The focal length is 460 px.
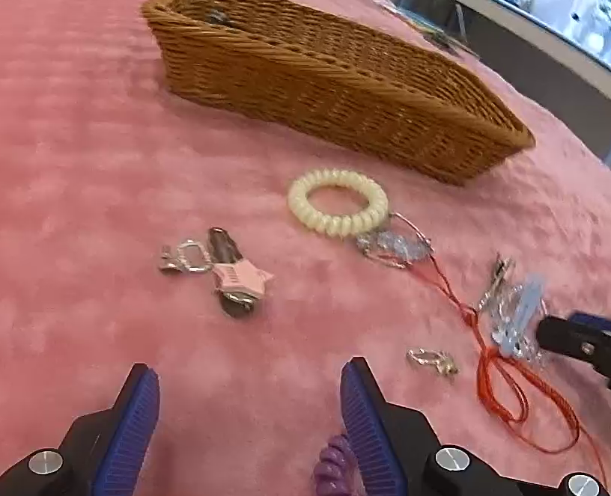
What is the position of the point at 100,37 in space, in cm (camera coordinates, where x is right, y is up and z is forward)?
(-17.2, 18.5, 34.1)

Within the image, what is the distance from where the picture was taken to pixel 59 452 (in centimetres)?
7.3

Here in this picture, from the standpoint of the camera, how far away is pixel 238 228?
0.21 meters

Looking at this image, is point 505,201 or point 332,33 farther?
point 332,33

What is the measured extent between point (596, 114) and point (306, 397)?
73.83 inches

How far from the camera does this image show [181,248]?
0.614 ft

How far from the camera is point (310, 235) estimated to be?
0.747ft

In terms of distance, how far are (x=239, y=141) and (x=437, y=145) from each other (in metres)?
0.14

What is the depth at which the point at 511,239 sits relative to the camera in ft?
1.01

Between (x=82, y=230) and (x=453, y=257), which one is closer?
(x=82, y=230)

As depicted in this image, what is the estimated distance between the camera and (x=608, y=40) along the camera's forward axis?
5.114 feet

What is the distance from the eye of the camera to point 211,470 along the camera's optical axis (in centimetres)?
12.3

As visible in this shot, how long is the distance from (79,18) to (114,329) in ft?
1.20

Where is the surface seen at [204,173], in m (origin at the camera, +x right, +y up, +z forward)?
(-0.053, 0.039, 0.236)

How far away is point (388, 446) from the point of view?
0.08 metres

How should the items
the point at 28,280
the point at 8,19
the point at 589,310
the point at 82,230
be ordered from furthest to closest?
the point at 8,19 > the point at 589,310 > the point at 82,230 > the point at 28,280

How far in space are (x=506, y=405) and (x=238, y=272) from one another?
0.433 feet

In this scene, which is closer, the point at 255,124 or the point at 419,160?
the point at 255,124

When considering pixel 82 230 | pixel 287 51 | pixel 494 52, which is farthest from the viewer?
pixel 494 52

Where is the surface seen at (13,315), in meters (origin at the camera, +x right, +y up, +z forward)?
(-0.099, -0.023, 0.134)

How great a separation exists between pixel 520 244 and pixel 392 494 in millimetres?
275

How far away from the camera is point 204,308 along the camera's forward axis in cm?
16.9

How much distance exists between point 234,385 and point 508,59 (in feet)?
7.54
